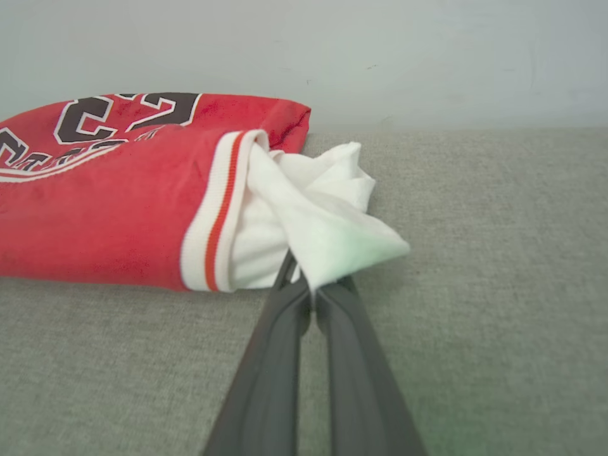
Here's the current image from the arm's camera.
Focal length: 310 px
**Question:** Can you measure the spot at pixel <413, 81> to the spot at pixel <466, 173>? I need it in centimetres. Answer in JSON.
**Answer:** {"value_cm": 20.2}

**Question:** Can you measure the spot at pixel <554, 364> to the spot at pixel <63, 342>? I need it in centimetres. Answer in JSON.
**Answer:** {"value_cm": 19.8}

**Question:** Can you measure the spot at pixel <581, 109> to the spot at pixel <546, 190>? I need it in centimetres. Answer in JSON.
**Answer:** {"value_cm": 27.5}

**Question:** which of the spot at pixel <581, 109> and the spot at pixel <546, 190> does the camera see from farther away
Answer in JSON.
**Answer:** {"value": "spot at pixel <581, 109>"}

